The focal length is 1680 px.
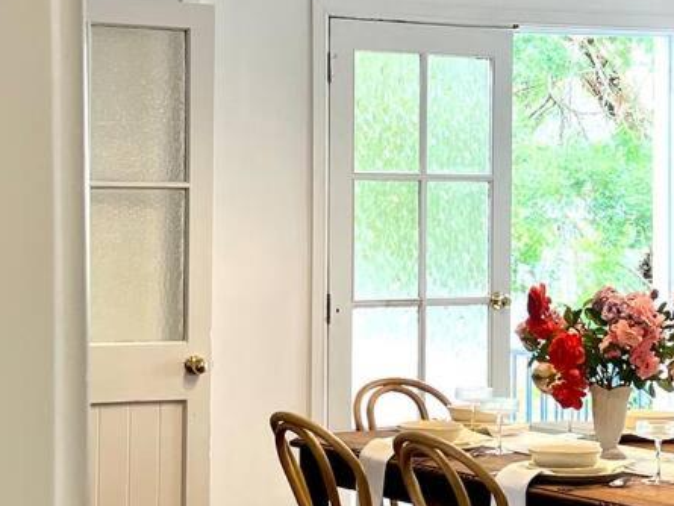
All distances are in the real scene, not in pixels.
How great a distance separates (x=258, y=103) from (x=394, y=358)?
111 cm

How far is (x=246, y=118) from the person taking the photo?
614 cm

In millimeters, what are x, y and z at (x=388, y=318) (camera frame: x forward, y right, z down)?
(6415, 197, 252)

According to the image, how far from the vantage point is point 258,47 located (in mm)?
6156

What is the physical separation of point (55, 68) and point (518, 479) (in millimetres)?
2467

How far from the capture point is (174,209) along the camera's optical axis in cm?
591

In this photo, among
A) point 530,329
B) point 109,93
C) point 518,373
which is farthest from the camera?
point 518,373

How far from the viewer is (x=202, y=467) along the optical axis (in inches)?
231

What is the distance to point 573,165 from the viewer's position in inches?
459

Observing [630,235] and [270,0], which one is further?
[630,235]

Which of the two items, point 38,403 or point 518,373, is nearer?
point 38,403

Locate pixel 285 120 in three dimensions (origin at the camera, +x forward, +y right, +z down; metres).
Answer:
(6.20, -0.19, -0.49)

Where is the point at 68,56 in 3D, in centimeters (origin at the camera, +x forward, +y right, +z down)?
(186, -29, -21)

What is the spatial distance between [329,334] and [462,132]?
0.95m

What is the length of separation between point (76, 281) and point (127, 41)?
13.4ft

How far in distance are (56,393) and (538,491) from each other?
2.36 metres

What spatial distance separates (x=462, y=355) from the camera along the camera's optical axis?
6551mm

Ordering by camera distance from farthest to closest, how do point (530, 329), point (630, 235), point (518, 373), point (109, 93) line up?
point (630, 235) > point (518, 373) > point (109, 93) > point (530, 329)

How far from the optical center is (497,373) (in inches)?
259

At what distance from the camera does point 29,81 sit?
6.04ft

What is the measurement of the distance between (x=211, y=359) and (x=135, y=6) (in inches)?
49.3

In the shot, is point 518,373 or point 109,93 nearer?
point 109,93

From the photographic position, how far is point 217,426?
240 inches
